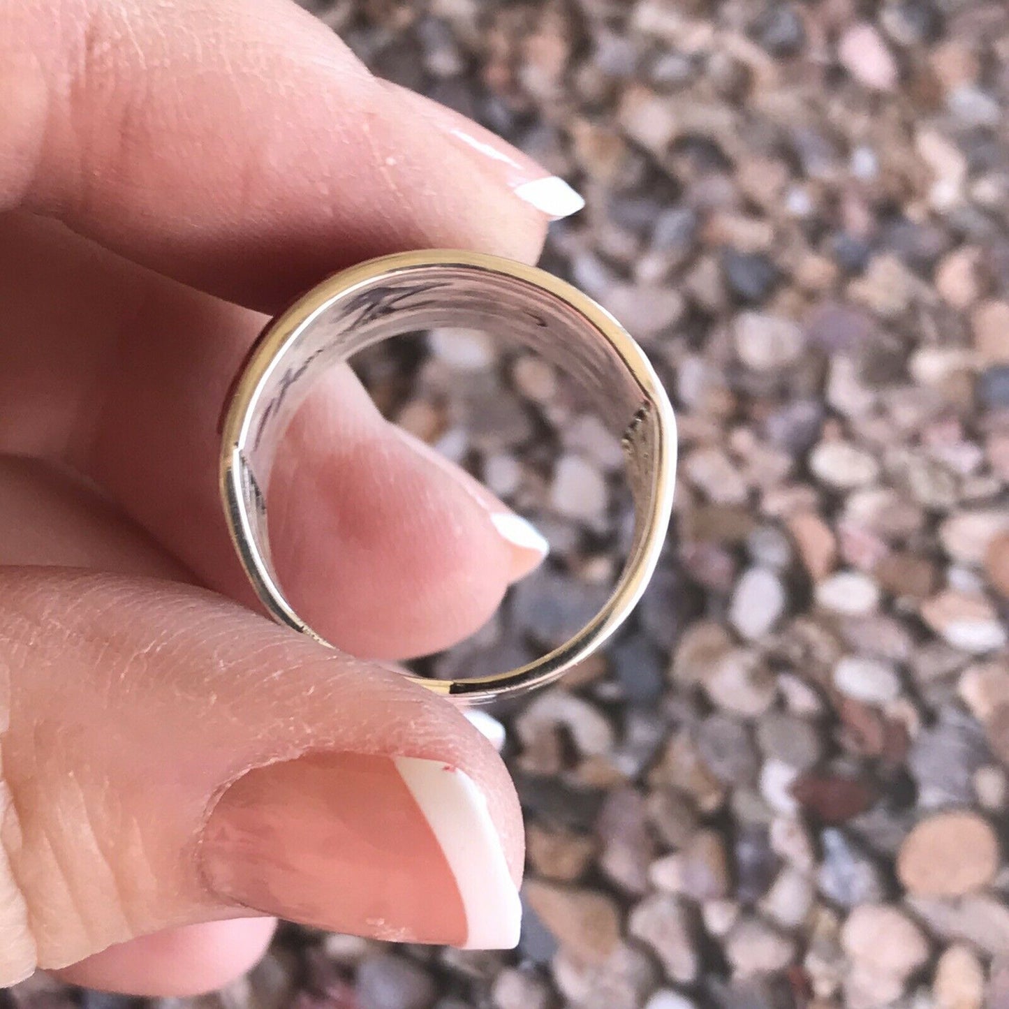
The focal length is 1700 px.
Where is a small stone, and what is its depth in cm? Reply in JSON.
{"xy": [625, 839], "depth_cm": 22.2}
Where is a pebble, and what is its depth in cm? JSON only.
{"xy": [567, 718], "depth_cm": 22.6}
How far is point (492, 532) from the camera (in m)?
0.21
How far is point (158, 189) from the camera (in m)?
0.18
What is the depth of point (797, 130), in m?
0.26
